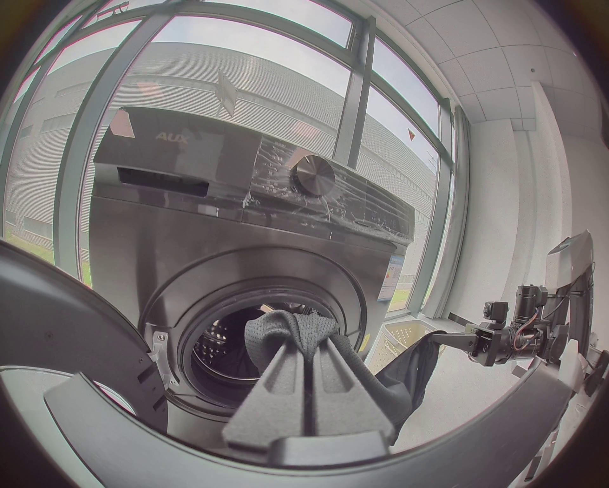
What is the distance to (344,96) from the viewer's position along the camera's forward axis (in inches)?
36.07

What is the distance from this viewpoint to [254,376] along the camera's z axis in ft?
1.208

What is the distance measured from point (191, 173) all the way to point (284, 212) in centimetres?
12.0

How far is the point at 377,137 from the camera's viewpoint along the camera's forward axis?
1.044 metres

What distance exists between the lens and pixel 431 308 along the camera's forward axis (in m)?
1.581

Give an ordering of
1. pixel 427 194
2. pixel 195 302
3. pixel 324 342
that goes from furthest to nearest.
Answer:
pixel 427 194
pixel 195 302
pixel 324 342

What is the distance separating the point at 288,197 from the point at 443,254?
7.158 feet

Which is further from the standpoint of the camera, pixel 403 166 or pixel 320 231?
pixel 403 166

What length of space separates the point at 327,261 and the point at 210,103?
39.09 inches

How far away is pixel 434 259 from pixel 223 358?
213.6cm

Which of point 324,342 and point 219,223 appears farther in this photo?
point 219,223

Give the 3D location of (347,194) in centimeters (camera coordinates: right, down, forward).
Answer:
(6.7, -7.5, 24.9)

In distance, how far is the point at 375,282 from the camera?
12.79 inches

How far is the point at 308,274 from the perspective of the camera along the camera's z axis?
0.858ft

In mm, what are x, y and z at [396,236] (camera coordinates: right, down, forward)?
(190, -13, 313)

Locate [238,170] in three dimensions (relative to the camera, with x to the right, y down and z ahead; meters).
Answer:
(-0.076, -0.083, 0.174)

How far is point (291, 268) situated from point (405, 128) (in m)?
1.723

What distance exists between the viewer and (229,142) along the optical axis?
16.8 centimetres

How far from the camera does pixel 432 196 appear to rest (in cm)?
154.9

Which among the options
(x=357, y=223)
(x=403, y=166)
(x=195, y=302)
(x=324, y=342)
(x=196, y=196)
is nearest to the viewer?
(x=324, y=342)

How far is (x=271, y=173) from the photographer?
7.59 inches

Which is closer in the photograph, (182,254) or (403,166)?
(182,254)

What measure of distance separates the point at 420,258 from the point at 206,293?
2015mm
